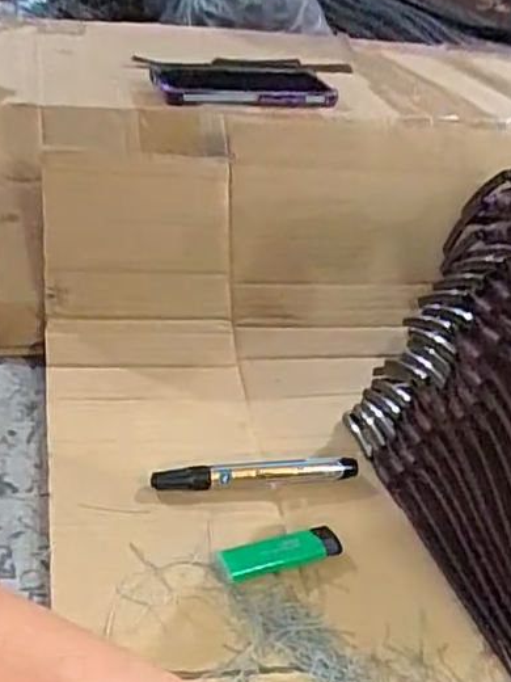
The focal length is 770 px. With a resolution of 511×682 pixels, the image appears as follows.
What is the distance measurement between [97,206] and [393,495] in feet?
1.095

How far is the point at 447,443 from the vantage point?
19.45 inches

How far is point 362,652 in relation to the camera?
0.429 meters

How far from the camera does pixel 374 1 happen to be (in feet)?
6.307

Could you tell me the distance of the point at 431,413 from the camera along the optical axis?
506 mm

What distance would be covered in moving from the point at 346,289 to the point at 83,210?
0.233 meters

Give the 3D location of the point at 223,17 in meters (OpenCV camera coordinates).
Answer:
(-0.050, -0.500, 1.231)

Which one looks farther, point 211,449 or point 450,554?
point 211,449

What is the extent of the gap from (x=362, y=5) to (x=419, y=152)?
4.409ft

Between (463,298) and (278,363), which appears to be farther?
(278,363)

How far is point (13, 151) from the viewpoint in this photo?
66.2 centimetres

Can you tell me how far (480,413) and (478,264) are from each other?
9.2cm

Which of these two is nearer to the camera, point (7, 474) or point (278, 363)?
point (7, 474)

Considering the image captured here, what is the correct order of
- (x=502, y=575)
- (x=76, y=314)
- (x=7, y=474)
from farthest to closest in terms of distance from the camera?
(x=76, y=314)
(x=7, y=474)
(x=502, y=575)

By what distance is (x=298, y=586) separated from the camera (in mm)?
461

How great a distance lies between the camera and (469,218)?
499 mm

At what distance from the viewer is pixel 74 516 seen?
0.476 metres

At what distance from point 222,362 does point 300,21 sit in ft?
2.470

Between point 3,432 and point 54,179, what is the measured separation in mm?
219

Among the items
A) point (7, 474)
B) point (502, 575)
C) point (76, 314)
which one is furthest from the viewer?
point (76, 314)

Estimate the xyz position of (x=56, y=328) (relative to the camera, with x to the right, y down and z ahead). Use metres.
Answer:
(-0.158, -0.010, 0.613)

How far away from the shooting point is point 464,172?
69.3 cm

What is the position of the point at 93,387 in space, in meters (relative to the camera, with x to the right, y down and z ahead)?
(-0.123, 0.035, 0.581)
